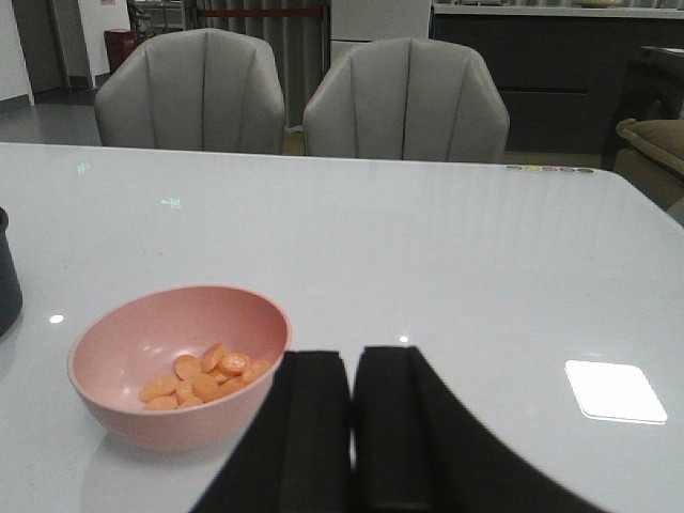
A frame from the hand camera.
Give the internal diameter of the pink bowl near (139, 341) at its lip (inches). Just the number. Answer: 5.0
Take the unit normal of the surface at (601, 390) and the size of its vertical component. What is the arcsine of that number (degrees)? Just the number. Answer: 90
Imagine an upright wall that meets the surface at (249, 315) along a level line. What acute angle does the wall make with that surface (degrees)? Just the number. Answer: 18
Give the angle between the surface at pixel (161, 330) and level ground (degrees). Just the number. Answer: 65
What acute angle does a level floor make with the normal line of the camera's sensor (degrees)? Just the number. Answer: 27
